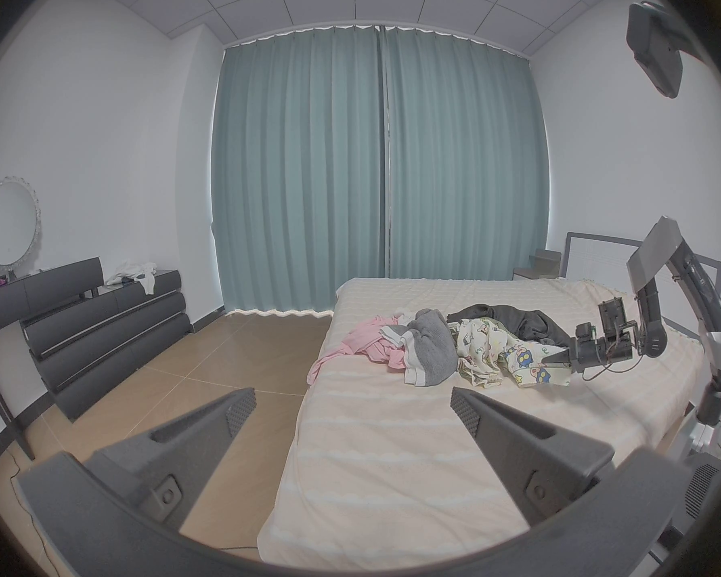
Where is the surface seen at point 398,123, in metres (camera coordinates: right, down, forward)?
(0.332, -1.383, 1.463)

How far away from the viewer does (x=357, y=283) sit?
4.619 ft

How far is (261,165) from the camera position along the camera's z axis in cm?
154.9

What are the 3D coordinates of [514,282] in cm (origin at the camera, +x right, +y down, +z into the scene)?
(121.6, -4.3, 143.3)

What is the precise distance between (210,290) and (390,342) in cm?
187.1

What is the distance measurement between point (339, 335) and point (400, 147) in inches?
63.55

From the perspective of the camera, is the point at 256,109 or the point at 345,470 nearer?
the point at 345,470

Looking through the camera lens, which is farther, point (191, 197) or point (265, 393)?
point (191, 197)

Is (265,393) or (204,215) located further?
(204,215)

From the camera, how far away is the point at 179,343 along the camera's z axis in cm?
126.9

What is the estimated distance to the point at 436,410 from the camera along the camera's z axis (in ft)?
1.223

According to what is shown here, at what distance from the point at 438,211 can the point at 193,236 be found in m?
2.100

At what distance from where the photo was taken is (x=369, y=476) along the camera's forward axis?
0.246m

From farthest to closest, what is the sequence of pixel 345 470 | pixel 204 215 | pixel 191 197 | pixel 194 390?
pixel 204 215
pixel 191 197
pixel 194 390
pixel 345 470

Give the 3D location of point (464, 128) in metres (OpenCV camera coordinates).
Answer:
(0.935, -1.420, 1.464)

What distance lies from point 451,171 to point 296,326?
6.225 feet

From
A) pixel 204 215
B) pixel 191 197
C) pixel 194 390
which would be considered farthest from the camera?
pixel 204 215

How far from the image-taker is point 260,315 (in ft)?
6.260

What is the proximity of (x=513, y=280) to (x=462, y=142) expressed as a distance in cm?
143.0

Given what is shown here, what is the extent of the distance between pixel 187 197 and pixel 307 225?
3.465 feet

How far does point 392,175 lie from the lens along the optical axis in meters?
1.592

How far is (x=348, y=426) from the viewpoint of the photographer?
1.140 feet

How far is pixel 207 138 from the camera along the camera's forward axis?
1371 millimetres
